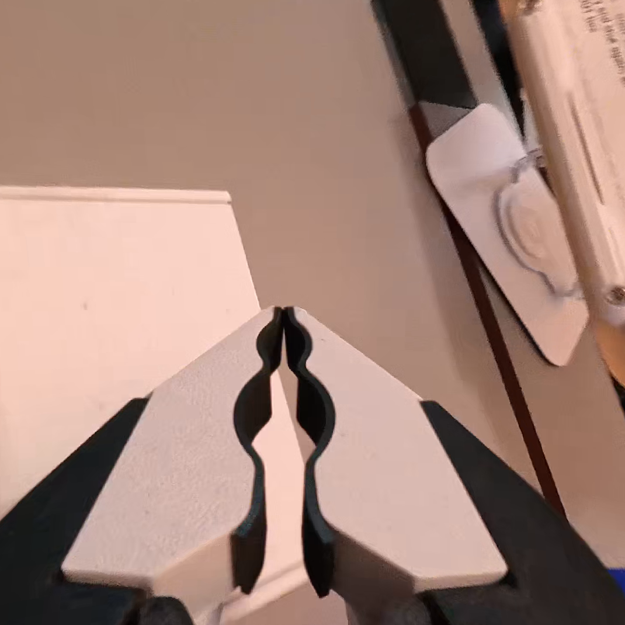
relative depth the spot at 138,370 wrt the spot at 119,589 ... 9.8 centimeters.
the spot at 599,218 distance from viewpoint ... 28.8 centimeters.
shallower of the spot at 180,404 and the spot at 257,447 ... The spot at 180,404.
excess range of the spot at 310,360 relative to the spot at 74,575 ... 4.7 centimeters.
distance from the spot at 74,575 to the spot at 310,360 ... 6.1 centimeters.
